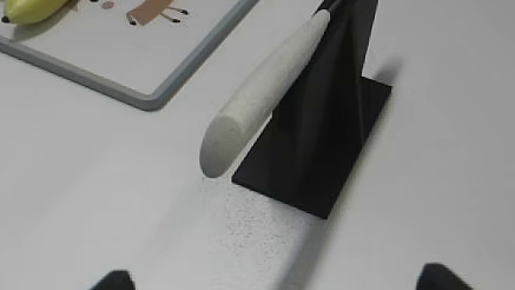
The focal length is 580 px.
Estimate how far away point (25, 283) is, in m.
0.373
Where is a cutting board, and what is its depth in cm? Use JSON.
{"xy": [158, 2], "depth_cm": 55.1}
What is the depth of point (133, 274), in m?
0.382
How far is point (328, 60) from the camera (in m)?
0.359
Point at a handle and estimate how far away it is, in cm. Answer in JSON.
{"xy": [242, 116], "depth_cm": 27.3}
